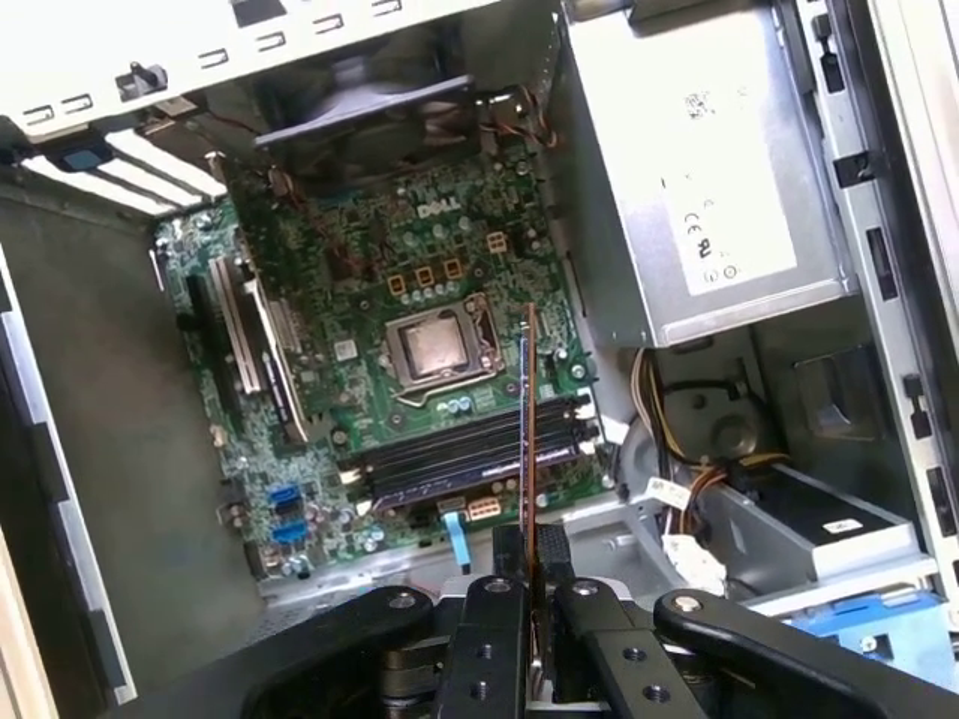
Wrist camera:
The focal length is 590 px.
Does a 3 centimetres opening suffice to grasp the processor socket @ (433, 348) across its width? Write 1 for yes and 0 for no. 0
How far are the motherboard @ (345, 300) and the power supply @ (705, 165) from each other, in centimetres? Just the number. 23.1
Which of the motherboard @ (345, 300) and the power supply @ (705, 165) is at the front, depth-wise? power supply
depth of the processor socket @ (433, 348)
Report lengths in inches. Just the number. 14.6
